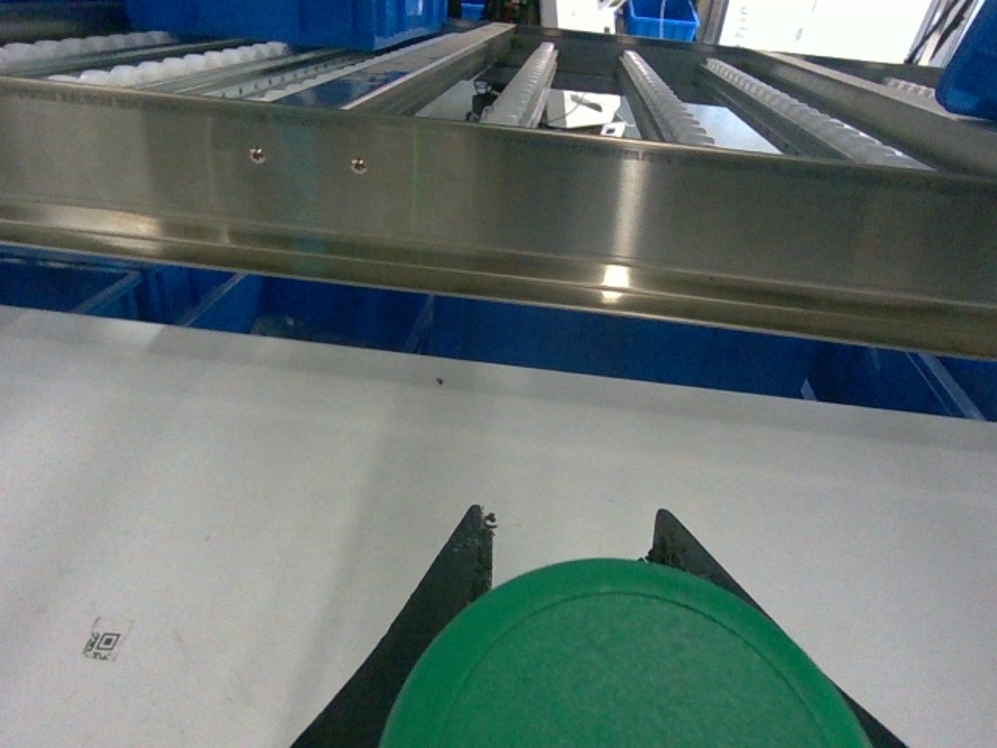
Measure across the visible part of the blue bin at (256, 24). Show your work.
Physical size ~ 43.8 cm
Endpoints: (134, 24), (441, 24)
Size in the image = 441 - 134 = 307 px
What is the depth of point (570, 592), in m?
0.07
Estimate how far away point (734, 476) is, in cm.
39.6
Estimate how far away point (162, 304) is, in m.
1.00
